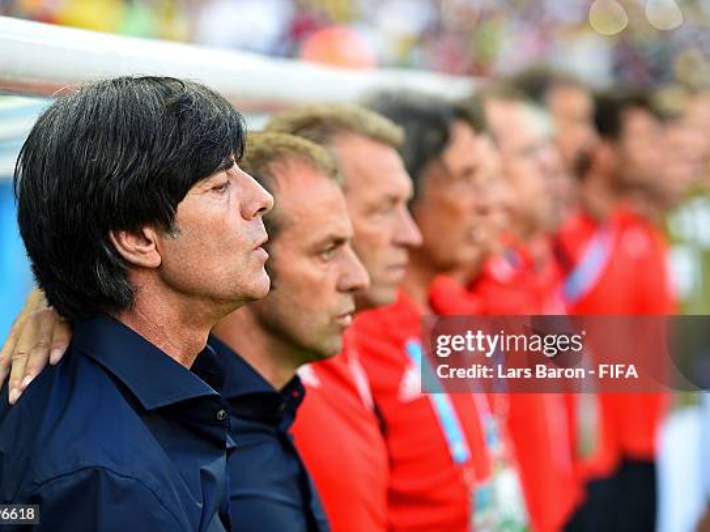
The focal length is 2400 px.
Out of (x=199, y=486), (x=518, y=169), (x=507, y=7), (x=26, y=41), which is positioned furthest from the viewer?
(x=507, y=7)

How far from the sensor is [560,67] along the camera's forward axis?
12.8m

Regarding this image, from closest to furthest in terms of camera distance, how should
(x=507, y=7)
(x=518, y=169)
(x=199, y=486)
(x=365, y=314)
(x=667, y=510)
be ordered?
(x=199, y=486) < (x=365, y=314) < (x=518, y=169) < (x=667, y=510) < (x=507, y=7)

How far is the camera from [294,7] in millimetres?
14343

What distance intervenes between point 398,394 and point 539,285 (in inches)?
136

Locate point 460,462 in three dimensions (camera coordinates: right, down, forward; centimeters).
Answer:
(25, 46, 568)

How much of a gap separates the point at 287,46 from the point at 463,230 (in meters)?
7.25

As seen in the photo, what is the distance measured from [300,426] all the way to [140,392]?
158cm

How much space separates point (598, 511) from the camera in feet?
34.5

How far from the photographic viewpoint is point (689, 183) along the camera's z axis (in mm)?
12450

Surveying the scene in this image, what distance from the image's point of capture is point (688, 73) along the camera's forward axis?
1783 centimetres

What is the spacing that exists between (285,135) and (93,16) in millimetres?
6285

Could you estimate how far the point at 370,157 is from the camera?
210 inches

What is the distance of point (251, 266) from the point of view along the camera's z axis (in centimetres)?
335

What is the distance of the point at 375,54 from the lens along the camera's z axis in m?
15.4

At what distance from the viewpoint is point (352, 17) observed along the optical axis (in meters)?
16.0

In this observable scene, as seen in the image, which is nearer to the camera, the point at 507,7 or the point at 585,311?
the point at 585,311

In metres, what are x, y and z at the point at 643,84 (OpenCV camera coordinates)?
(2.03, -1.28, 16.85)

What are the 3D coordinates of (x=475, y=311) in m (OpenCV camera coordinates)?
(0.34, 0.13, 6.83)

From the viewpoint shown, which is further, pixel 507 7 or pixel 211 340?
pixel 507 7

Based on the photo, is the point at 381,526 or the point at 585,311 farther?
the point at 585,311

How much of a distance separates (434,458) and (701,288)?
6343 millimetres

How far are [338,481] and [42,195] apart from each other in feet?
5.18
